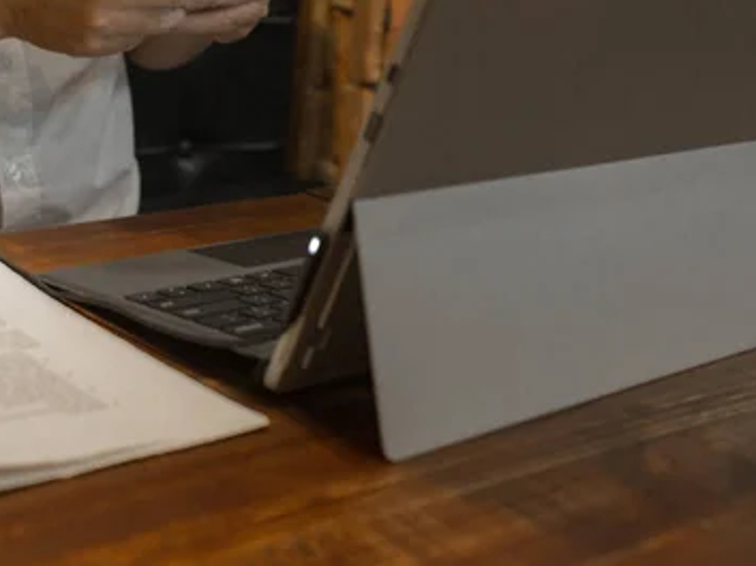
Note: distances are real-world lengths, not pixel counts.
Going straight from the spot at pixel (583, 181) to the spot at pixel (690, 151) covers 8.1 centimeters.
Looking through the camera, the laptop keyboard is about 105.1 centimeters away.
In camera coordinates, the spot at pixel (583, 181) has a depth of 96.9 centimeters.
As the crow flies, the laptop keyboard at pixel (232, 303) to the spot at pixel (472, 331) is 16.5 centimeters.
The range from the camera to the spot at pixel (198, 425) is 91.6 centimeters.
The picture puts the spot at pixel (690, 151) at a depth of 101.5 centimeters.
The distance from the camera to the spot at pixel (472, 331) is 92.4 centimeters.
